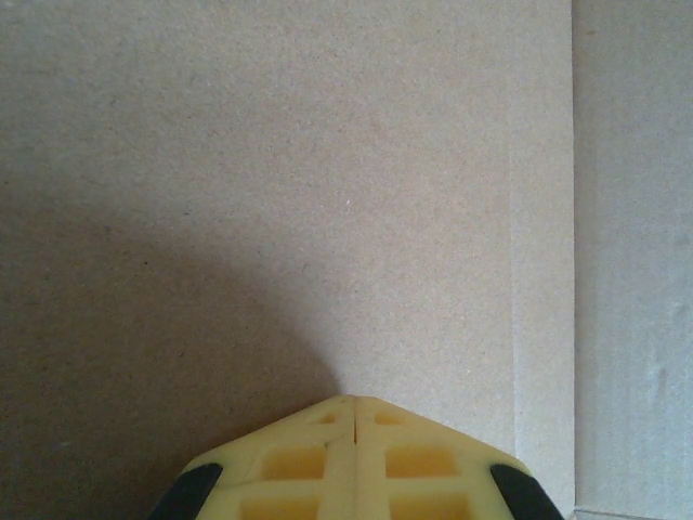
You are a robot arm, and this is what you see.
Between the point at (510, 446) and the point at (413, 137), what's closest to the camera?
The point at (413, 137)
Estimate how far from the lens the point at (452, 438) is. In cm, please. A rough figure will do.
7 cm
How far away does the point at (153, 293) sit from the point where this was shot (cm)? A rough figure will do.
7 cm
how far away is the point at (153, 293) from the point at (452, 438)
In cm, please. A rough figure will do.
6 cm
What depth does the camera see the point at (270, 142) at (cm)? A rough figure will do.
8 cm
